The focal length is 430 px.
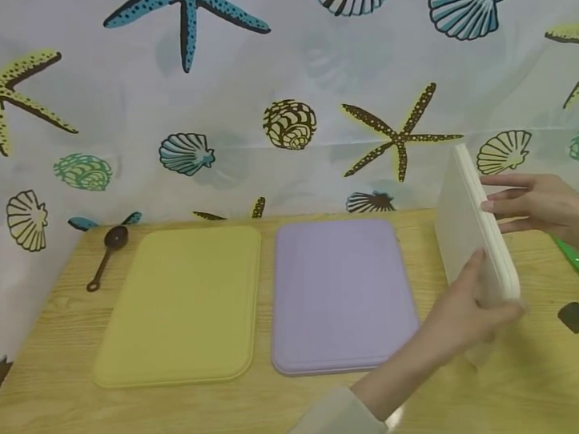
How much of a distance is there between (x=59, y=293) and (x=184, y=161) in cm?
31.4

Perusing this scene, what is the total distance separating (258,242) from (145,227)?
21.8cm

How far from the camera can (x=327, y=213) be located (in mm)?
810

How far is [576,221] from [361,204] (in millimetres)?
418

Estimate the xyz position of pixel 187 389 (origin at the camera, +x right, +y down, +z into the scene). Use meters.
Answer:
(-0.133, 0.252, 0.600)

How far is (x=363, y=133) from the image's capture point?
65.4 centimetres

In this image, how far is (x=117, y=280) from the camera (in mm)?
743

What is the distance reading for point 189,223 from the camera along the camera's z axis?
82.6 cm

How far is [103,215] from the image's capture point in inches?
32.25

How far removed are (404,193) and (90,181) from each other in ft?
1.81

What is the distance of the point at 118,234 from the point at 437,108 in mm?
608

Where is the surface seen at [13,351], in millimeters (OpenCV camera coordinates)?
(-387, 209, 656)

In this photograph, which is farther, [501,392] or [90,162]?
[90,162]

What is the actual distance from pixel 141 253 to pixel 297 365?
14.10 inches

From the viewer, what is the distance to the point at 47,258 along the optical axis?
73.6cm

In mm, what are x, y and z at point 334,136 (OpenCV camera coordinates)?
(71, -142, 660)

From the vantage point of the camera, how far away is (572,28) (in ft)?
1.70

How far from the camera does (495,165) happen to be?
2.362ft

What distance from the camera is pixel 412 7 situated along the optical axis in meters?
0.51
